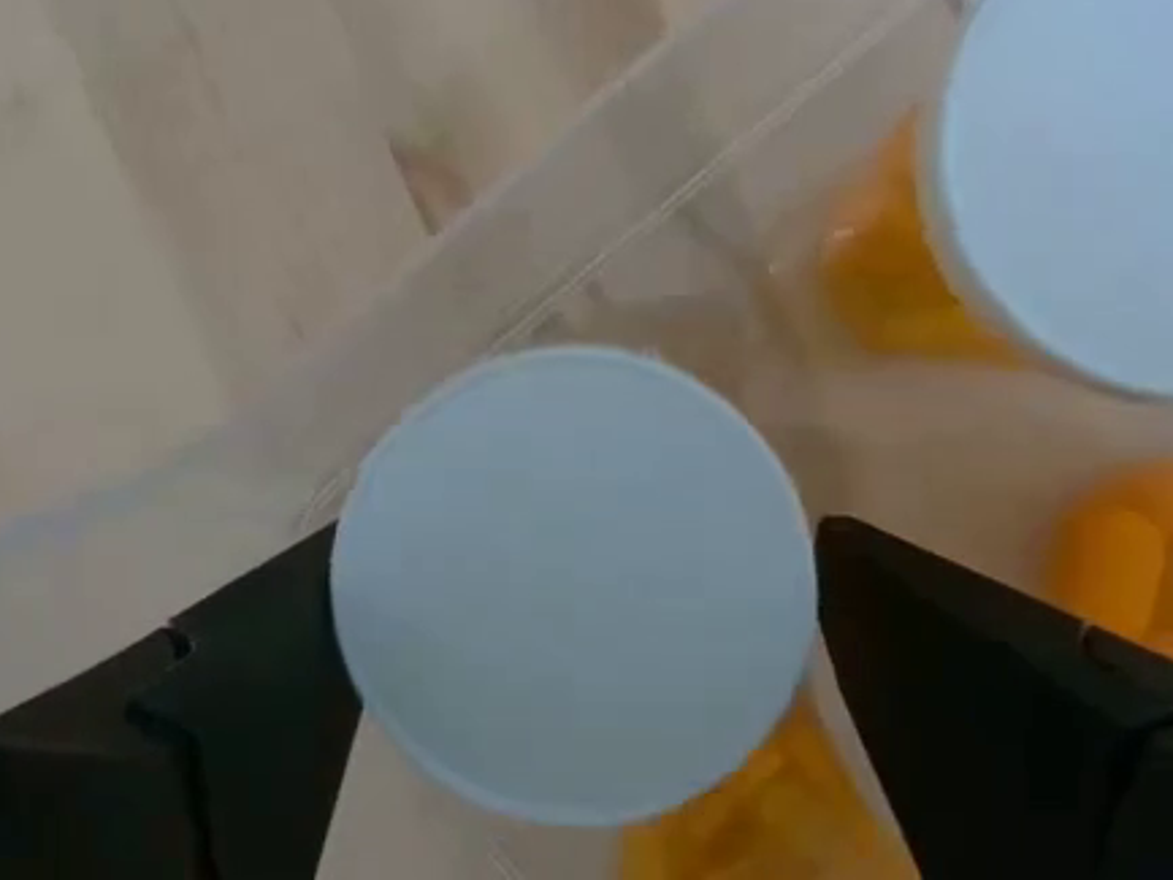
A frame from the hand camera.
Query: I'm about to grab the white cap at (x=575, y=556). How wide is it?
Result: In reality, the white cap at (x=575, y=556) is 45 millimetres wide.
